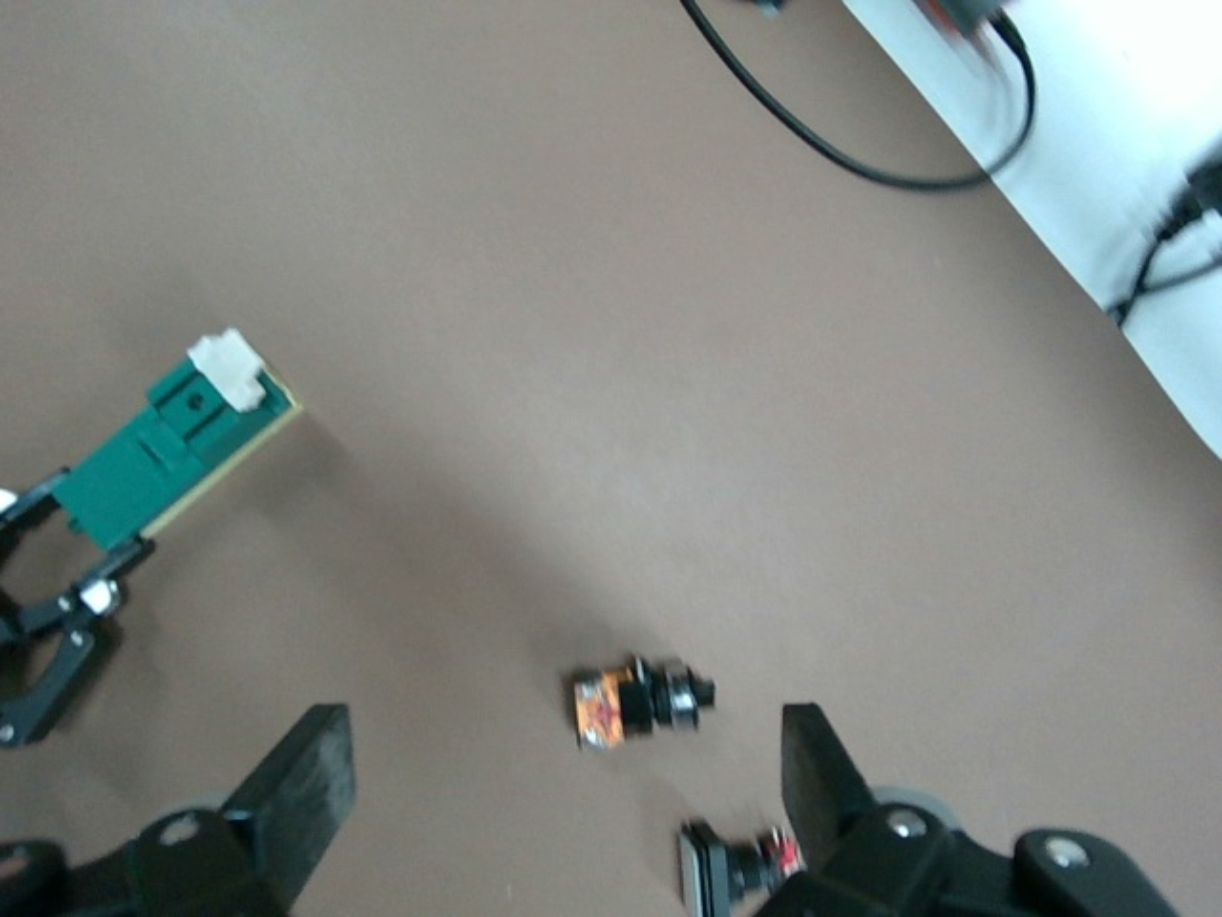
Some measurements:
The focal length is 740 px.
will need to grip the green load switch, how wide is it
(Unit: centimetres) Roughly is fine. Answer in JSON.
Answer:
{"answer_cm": 5}
